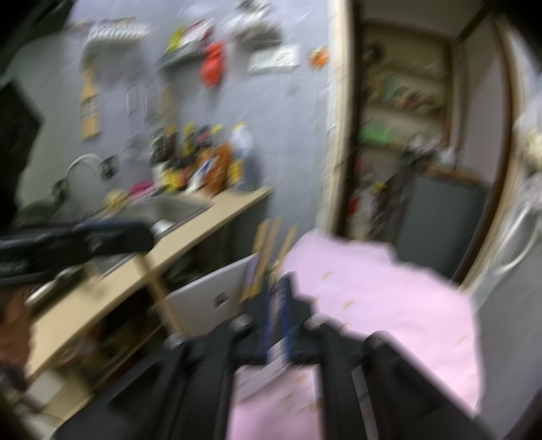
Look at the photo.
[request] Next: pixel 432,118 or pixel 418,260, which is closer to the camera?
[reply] pixel 418,260
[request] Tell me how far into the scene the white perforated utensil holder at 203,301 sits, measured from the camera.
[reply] 7.5 inches
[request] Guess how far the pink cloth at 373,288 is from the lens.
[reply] 14.5 inches
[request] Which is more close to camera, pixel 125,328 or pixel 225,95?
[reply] pixel 125,328
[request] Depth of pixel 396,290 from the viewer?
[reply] 14.1 inches
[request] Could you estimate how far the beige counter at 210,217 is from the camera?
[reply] 24.1 inches
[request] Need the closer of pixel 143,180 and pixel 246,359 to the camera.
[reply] pixel 246,359
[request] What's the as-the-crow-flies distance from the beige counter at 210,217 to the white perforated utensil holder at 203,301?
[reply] 17.7 inches
